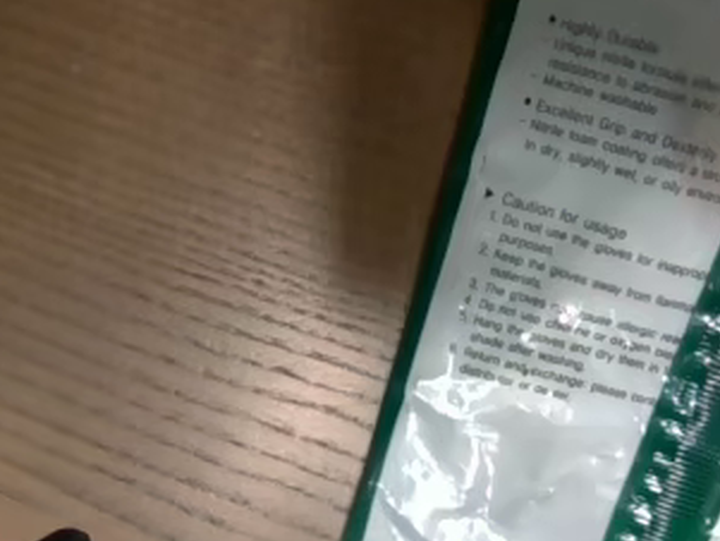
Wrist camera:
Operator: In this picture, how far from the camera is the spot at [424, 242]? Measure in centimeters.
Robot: 16.1 cm
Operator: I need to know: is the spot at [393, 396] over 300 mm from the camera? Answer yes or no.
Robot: No
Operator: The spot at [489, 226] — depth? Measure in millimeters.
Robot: 150 mm
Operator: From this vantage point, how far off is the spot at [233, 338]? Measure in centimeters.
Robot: 17.3 cm
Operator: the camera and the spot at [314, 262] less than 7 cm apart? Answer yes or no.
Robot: No
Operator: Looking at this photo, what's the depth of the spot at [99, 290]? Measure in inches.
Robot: 6.9 in
